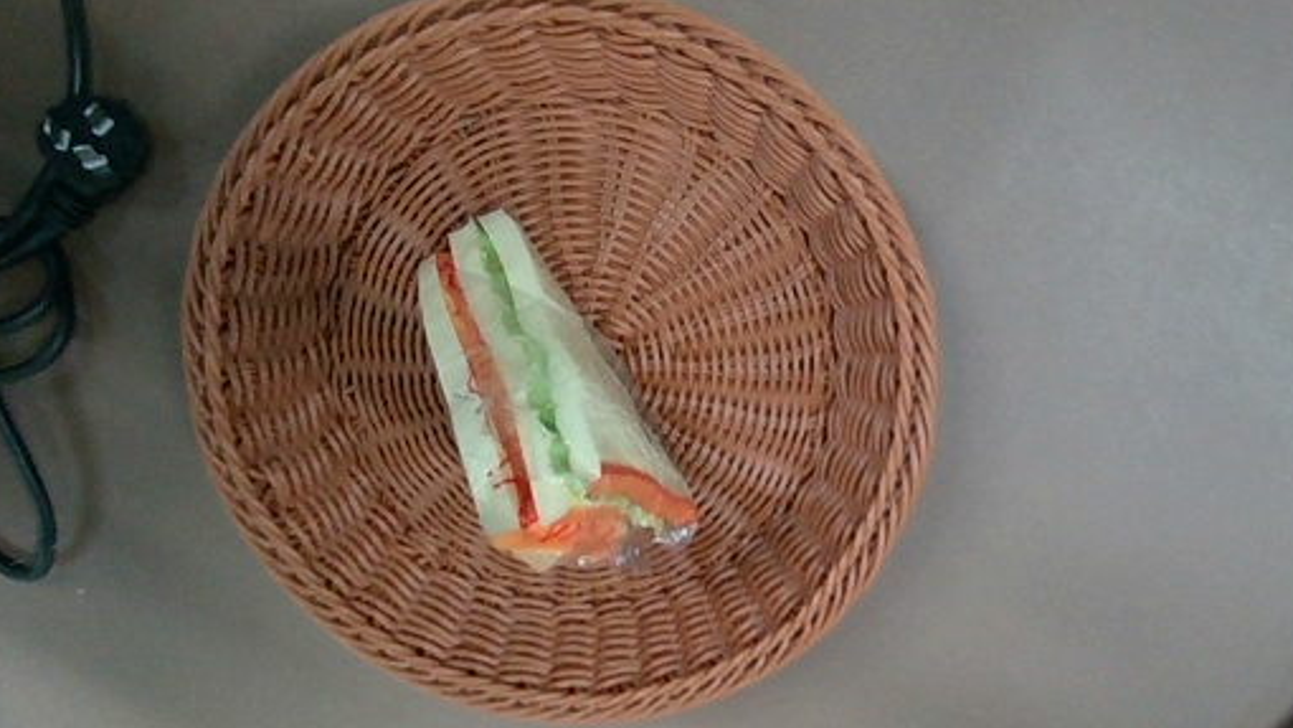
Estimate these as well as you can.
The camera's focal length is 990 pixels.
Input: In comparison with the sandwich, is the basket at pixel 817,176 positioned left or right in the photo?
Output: right
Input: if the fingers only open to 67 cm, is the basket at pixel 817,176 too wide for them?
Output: no
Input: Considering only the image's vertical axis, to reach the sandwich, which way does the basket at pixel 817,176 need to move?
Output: down
